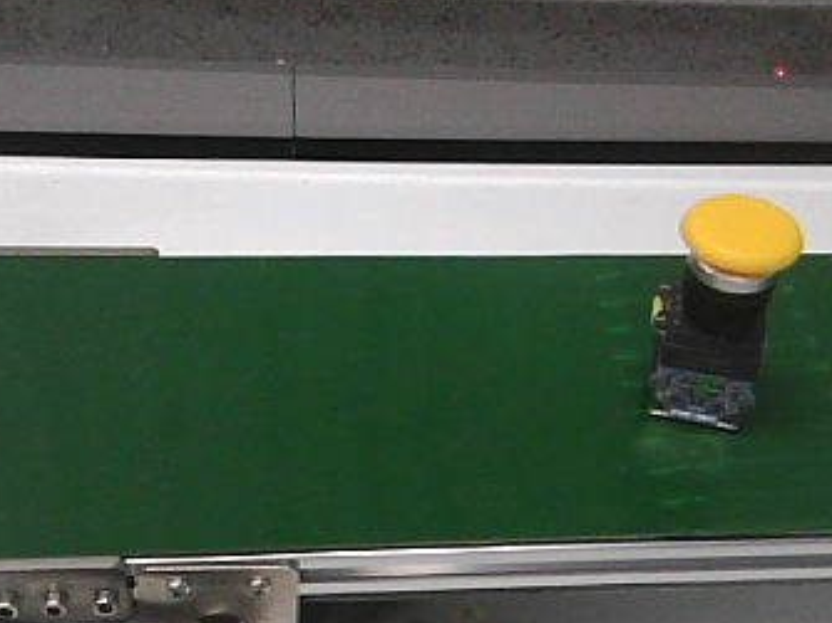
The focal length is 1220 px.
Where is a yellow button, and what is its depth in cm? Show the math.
Position in the image: (743, 237)
Edge pixels: (684, 223), (801, 247)
Span in pixels = √((801 - 684)² + (247 - 223)²) = 119 px
True span ≈ 3.8 cm
Distance = focal length × true span / span in pixels = 1220 × 3.8 / 119 = 39.0 cm
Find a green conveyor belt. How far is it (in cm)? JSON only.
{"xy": [115, 405], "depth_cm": 41.7}
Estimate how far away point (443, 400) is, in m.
0.430
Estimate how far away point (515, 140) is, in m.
0.671
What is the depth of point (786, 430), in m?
0.431
